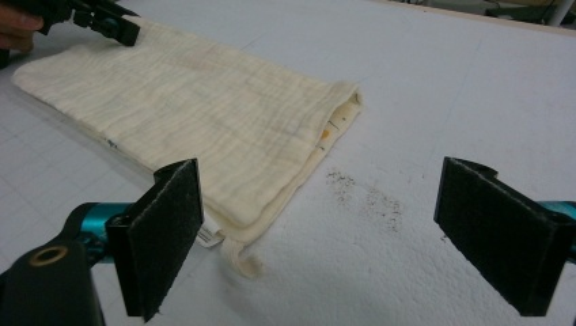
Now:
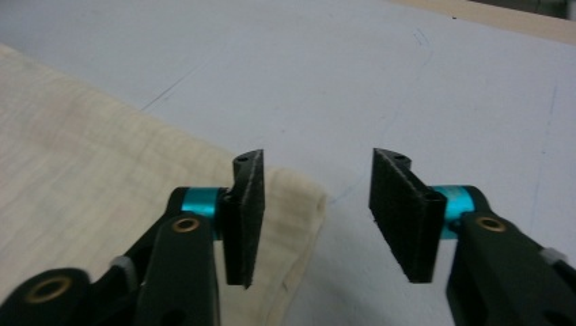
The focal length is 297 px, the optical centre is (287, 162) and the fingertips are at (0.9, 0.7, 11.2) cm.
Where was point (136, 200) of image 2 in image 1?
[250, 92]
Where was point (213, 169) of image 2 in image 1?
[300, 81]
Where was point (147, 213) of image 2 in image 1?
[257, 98]
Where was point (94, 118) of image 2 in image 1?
[225, 55]
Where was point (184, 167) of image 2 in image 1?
[281, 79]
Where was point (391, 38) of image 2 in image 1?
[386, 20]
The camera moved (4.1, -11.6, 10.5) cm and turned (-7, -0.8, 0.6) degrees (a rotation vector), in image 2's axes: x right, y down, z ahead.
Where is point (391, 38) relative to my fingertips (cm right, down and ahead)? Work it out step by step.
Match in image 1: (386, 20)
Lens distortion: small
With the camera's turn undone = (386, 20) rotated by (7, 0.8, -0.6) degrees = (396, -30)
Parallax in y = -30 - 38 = -68 px
Pixels from centre = -30 - 162 = -192 px
Depth = (focal length · move down - pixels from centre · move ahead) / parallax = (297 · (-11.6) - (-192) · 10.5) / (-68) = (-3445.2 - (-2016)) / (-68) = -1429.2 / (-68) = 21.0 cm
Right of the camera = (x - centre x) · depth / focal length = (391 - 287) · 21.0 / 297 = 7.4 cm
Down from the camera = (y - centre y) · depth / focal length = (38 - 162) · 21.0 / 297 = -8.8 cm
From the fingertips = (right, down, depth) - fingertips = (7.4, -8.8, 21.0) - (0.9, 0.7, 11.2) = (6.5, -9.5, 9.8) cm
If I closed now, would that point be between the fingertips? no
